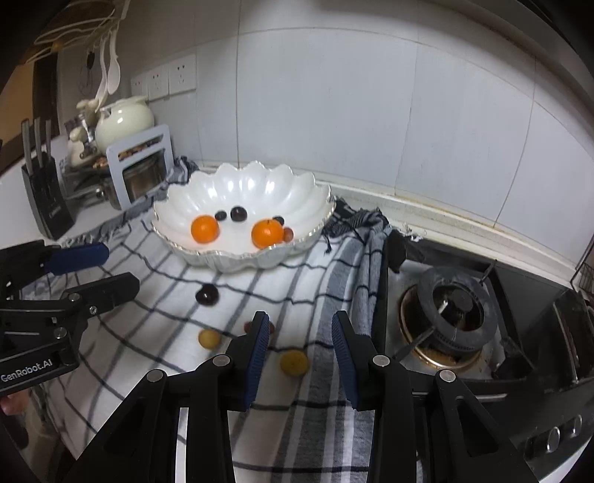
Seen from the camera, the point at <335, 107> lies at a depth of 0.346 m.
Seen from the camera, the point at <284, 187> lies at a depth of 0.429 m.
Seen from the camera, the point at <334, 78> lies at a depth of 0.308 m.
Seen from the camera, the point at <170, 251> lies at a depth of 0.325 m.
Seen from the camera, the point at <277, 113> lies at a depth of 0.380 m.
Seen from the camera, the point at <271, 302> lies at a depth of 0.268 m.
